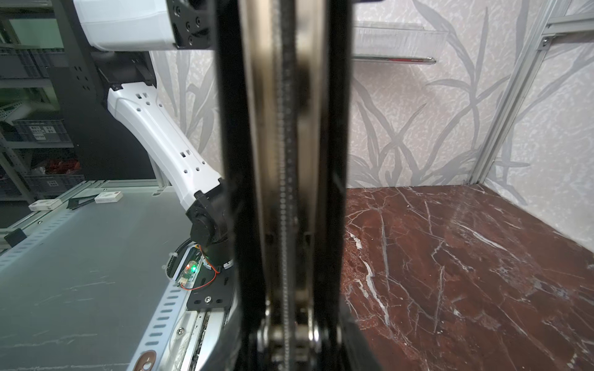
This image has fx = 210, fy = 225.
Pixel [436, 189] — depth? Approximately 63.4 cm.
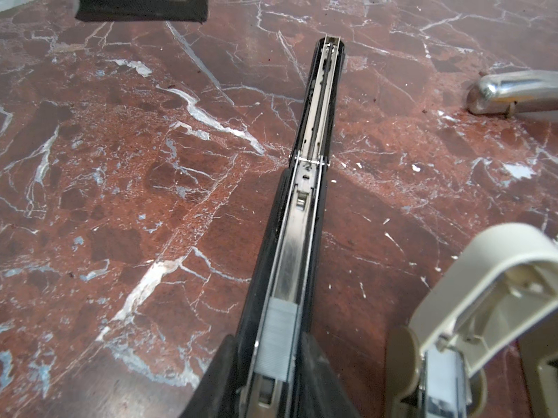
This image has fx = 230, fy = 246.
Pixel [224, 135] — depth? Approximately 18.8 cm.
